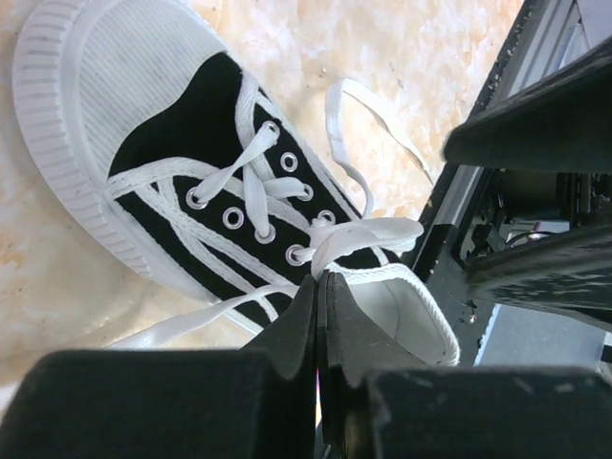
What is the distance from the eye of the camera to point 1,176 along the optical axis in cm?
16.2

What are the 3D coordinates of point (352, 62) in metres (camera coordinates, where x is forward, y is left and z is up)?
(0.276, -0.031, 0.112)

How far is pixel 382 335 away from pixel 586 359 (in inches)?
27.43

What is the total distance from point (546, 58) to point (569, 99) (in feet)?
1.490

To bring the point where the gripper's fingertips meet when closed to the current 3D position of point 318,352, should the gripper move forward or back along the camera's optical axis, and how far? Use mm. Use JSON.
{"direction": "back", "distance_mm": 59}

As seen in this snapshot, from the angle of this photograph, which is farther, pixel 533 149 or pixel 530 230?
pixel 530 230

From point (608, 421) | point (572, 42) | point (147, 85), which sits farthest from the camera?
point (572, 42)

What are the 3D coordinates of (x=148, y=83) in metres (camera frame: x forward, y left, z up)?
(0.154, 0.057, 0.053)

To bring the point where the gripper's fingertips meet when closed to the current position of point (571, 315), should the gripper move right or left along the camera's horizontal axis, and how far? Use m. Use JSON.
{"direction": "right", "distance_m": 0.063}

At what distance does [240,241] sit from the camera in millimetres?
169

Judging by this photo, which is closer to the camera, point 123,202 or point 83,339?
point 123,202

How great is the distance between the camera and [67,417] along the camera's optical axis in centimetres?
3.1

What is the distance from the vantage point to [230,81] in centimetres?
17.2

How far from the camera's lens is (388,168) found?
1.005ft

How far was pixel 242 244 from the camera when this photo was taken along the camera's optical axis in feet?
0.554

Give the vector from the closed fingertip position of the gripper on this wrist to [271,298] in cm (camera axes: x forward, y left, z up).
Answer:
(2.6, 2.2, -1.0)

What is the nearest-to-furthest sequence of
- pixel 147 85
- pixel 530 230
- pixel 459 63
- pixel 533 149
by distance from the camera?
pixel 533 149 → pixel 147 85 → pixel 459 63 → pixel 530 230

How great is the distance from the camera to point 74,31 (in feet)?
0.456

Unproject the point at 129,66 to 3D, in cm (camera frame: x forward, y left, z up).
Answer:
(14.9, 6.2, 5.8)

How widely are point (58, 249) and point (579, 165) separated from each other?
20.1 centimetres

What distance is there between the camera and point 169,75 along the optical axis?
15.8 cm

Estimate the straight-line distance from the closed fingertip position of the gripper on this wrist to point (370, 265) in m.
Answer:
0.044

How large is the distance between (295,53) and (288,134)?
9.0cm

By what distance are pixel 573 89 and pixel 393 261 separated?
0.347 ft

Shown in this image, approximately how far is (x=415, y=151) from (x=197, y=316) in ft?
0.701

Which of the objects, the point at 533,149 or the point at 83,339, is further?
the point at 83,339

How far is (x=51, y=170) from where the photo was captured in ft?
0.508
